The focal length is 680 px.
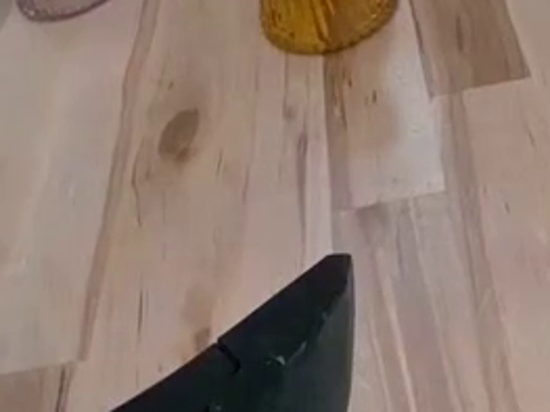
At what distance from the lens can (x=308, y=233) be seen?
0.844ft

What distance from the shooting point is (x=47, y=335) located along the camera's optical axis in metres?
0.268

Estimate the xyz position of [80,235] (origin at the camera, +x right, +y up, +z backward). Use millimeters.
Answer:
(-76, -11, -294)

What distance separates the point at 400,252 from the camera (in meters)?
0.239

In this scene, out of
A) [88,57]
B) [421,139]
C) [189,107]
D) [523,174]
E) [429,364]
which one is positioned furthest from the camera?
[88,57]

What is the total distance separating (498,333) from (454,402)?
0.026 metres

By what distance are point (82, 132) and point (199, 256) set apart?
0.104 metres

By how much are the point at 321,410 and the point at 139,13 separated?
33.8cm

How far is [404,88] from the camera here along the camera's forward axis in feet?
0.939

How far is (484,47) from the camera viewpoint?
0.287 m

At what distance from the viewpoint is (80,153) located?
32.5cm

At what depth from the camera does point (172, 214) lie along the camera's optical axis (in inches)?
11.22

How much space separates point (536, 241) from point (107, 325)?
155 millimetres

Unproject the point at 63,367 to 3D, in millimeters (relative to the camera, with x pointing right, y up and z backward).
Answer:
(-71, -55, -257)

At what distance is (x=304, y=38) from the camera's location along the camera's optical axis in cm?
31.5

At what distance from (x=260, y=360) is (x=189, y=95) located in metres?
0.267

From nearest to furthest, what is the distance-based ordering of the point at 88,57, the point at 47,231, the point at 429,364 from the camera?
the point at 429,364 < the point at 47,231 < the point at 88,57

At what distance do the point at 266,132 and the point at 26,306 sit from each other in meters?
0.113

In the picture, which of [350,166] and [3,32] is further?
[3,32]

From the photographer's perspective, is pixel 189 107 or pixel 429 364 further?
pixel 189 107

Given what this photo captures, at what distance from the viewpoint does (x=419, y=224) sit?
0.243m

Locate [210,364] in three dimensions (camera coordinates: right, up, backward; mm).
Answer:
(-6, -16, -72)

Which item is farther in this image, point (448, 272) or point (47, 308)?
point (47, 308)
